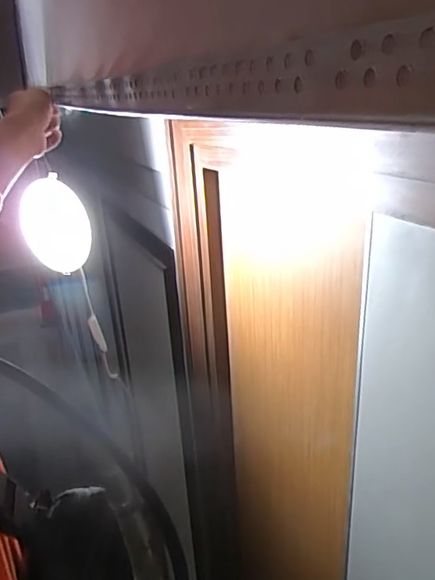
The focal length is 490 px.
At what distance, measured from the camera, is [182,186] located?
1.164m

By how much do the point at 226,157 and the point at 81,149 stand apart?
133.4cm

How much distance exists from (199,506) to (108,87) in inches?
60.11

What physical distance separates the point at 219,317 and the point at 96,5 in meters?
0.949

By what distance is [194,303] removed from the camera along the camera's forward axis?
1.373m

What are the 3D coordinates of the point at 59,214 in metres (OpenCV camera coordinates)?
(-0.340, -0.162, 1.069)

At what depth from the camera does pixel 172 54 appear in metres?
0.249

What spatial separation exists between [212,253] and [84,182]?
1.170m

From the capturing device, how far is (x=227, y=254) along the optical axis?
3.628ft

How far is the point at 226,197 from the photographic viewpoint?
3.365 feet

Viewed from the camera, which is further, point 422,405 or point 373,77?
point 422,405

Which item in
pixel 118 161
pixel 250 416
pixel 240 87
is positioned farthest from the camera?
pixel 118 161

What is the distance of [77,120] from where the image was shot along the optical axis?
6.805ft

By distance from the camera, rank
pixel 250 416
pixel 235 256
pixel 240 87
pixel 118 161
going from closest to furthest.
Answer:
pixel 240 87
pixel 235 256
pixel 250 416
pixel 118 161

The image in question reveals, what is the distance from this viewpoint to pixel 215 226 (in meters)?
1.106

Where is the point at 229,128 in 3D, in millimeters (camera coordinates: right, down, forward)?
(21, -285, 877)

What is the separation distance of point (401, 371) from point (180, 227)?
704 mm

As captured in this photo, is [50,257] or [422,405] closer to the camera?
[422,405]

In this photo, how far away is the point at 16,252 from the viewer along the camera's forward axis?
1011mm

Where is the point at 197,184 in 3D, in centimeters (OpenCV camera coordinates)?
(-4.5, -23.2, 109.4)

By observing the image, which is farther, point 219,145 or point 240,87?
point 219,145

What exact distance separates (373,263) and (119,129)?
1562 mm

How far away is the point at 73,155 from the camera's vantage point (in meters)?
2.104
